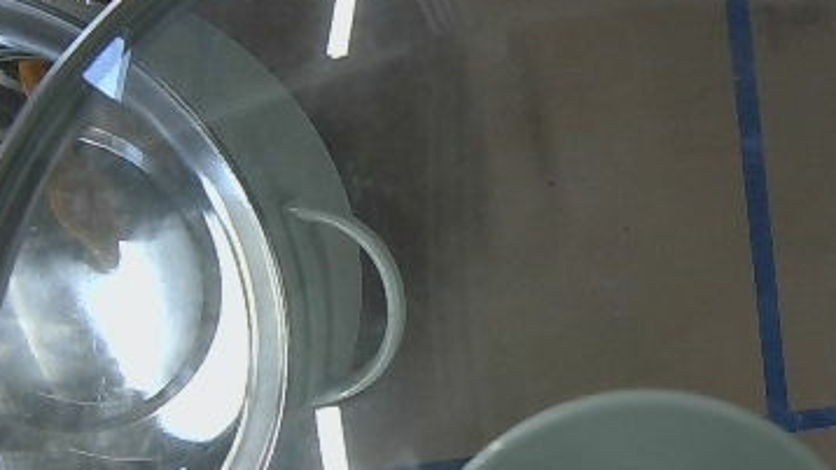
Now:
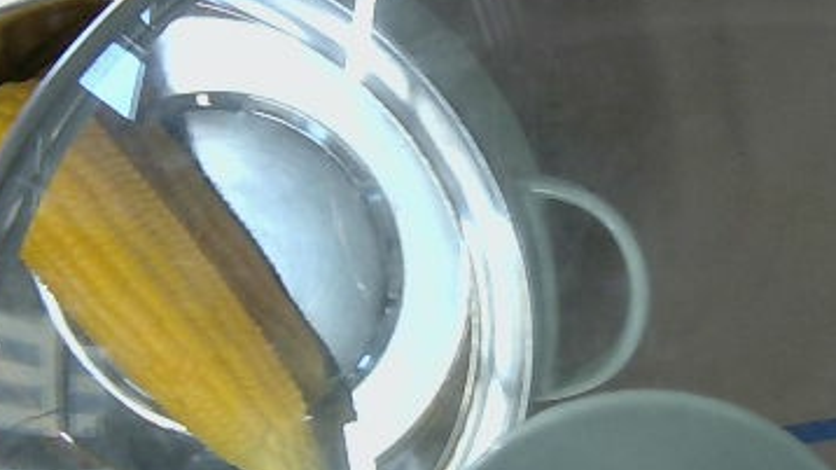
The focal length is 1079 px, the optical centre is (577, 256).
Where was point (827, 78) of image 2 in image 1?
[626, 118]
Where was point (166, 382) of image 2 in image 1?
out of view
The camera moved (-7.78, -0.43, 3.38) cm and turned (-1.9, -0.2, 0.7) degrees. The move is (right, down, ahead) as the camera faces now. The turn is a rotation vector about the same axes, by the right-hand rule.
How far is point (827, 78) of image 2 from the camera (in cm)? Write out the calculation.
Same point in image 1: (626, 118)
Lens distortion: small
With the camera's turn undone = (626, 118) rotated by (1.9, 0.2, -0.7) degrees = (628, 81)
Shift in x = 628 - 827 = -199 px
Pixels from centre = 628 - 577 = 51 px
Depth = (focal length * move right - pixels from centre * move ahead) / shift = (1079 * (-7.78) - 51 * 3.38) / (-199) = (-8394.62 - 172.38) / (-199) = -8567 / (-199) = 43.1 cm
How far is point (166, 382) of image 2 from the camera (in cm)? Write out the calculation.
Same point in image 1: out of view, so can't triangulate
Estimated depth ≈ 33.1 cm
